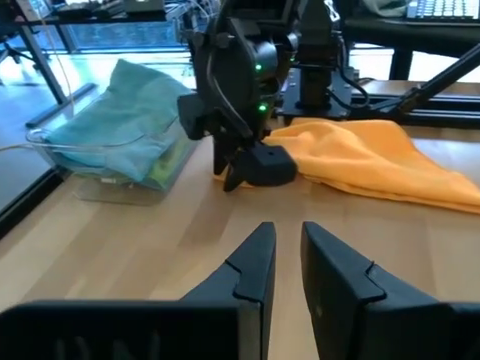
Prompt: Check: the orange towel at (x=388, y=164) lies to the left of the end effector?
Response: no

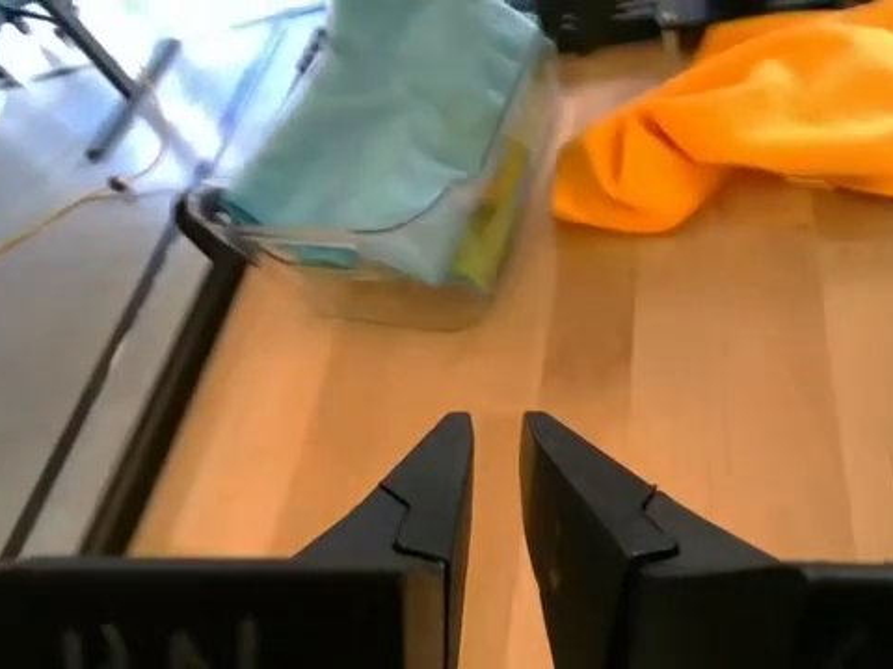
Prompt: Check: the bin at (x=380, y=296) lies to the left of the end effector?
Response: yes

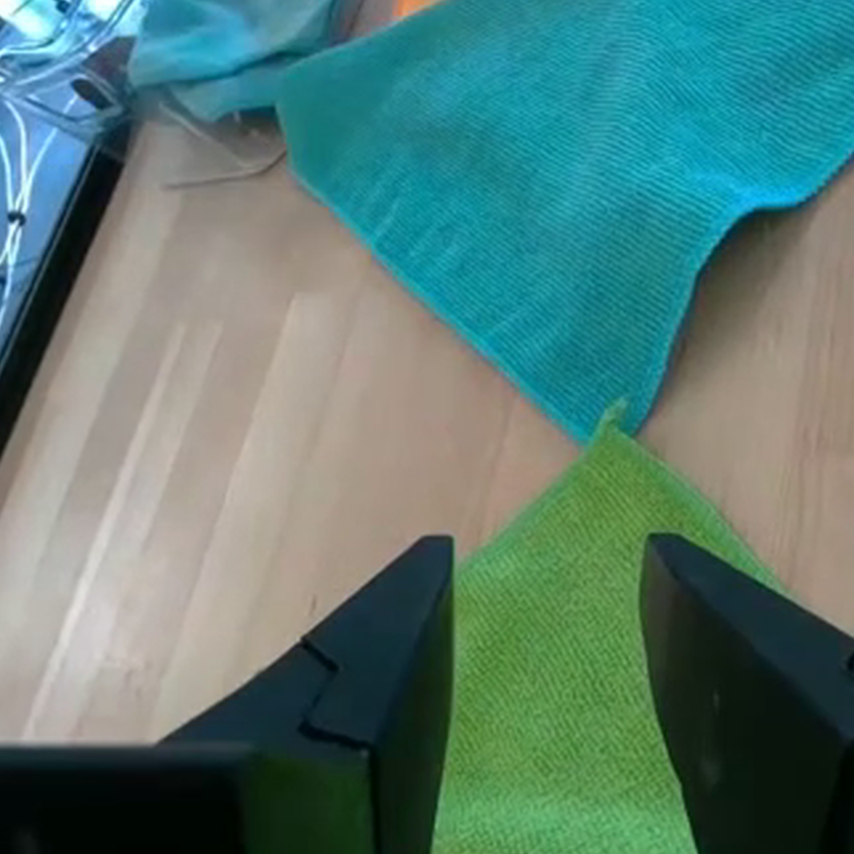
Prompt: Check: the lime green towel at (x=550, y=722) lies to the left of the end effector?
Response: no

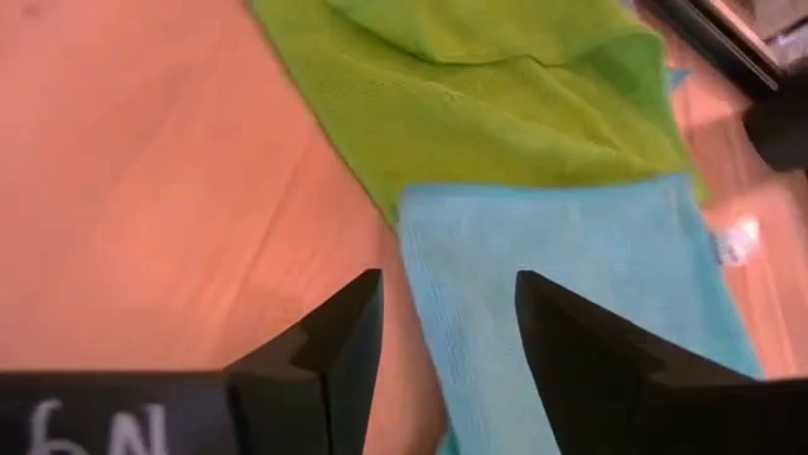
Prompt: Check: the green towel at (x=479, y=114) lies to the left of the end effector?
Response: no

